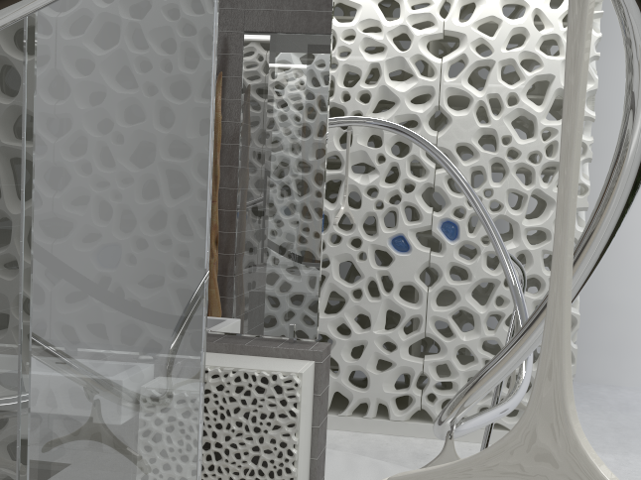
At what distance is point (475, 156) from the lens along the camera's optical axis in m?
5.74

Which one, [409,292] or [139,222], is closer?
[139,222]

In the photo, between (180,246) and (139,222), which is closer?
(139,222)

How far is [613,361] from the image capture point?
7.79 metres

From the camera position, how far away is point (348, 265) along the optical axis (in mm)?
8211

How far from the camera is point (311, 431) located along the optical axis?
3550mm

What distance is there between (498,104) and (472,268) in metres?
1.35

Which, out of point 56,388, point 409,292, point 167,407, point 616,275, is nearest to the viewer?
point 56,388

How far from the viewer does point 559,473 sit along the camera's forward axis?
0.79m

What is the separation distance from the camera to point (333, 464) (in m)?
4.77

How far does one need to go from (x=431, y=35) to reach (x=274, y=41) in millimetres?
2343

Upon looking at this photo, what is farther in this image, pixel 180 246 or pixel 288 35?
pixel 288 35

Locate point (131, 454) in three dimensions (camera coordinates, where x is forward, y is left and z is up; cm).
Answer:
(164, 35, -40)

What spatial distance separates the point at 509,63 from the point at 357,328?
6.60 ft

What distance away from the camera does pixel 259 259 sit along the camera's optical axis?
3693 millimetres

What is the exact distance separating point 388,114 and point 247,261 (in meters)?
2.43

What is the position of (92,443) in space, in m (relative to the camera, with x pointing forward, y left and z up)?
(1.48, 0.38, -0.34)

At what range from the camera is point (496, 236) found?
14.9ft

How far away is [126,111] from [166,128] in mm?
190

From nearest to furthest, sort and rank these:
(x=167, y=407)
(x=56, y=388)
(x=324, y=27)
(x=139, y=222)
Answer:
(x=56, y=388) < (x=139, y=222) < (x=167, y=407) < (x=324, y=27)

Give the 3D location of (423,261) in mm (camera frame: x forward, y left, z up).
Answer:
(5806, -682, -142)

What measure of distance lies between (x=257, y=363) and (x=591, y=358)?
5.18 meters

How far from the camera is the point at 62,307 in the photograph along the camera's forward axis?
4.42 feet
